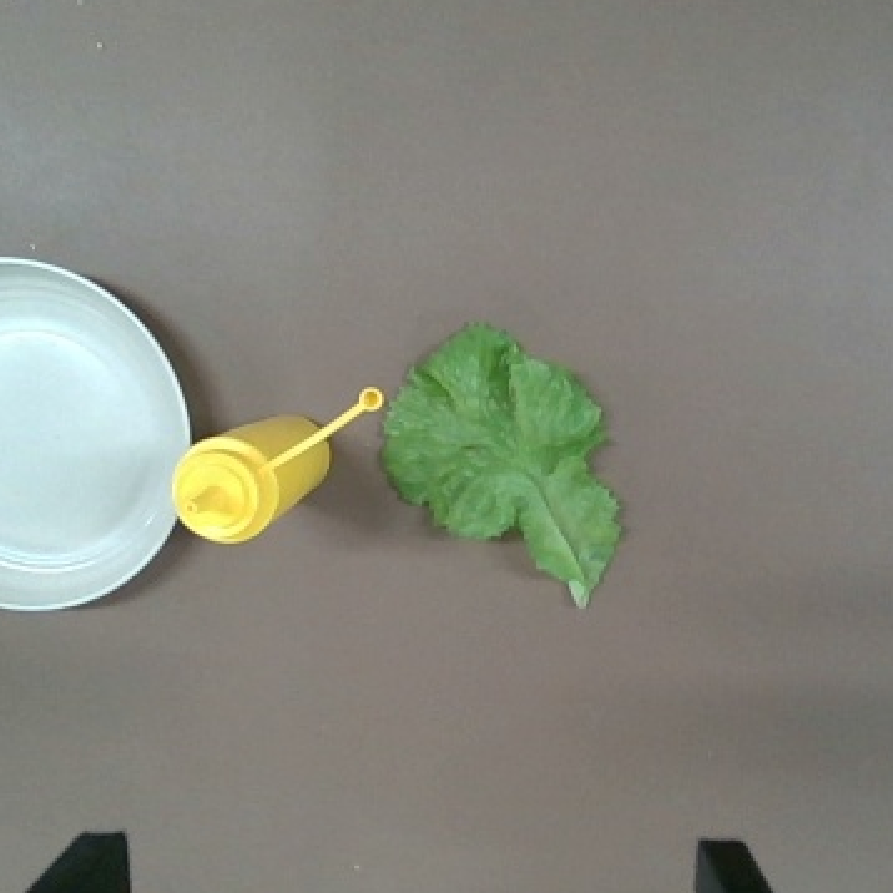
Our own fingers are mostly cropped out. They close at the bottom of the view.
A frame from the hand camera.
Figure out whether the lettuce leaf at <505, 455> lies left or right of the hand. right
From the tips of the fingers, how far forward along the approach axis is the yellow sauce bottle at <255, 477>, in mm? 257 millimeters
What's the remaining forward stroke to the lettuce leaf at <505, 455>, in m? 0.390 meters
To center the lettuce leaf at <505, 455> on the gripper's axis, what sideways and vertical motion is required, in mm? right by 26 millimeters, up by 46 millimeters
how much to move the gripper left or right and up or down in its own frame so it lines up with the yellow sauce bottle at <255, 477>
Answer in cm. left by 8.5 centimeters, up by 4.5 centimeters
